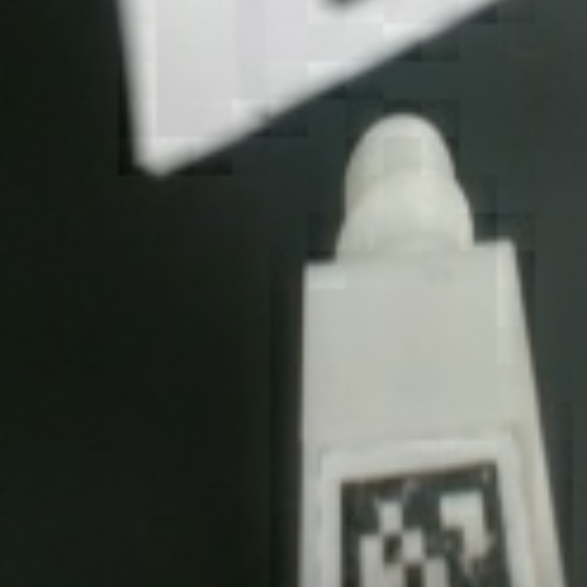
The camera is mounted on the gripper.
Judge whether the surface at (44, 480) lies more than 0.5 m away from the camera.
a: Yes
b: No
b
In this picture, how far from the camera is the surface at (182, 144)?
a: 0.203 m
b: 1.876 m
c: 0.893 m
d: 0.426 m
a
Depth estimate for the surface at (584, 523), please.
a: 0.261 m
b: 0.173 m
b
Need depth of the surface at (267, 352) from the camera.
a: 0.133 m
b: 0.093 m
c: 0.190 m
c
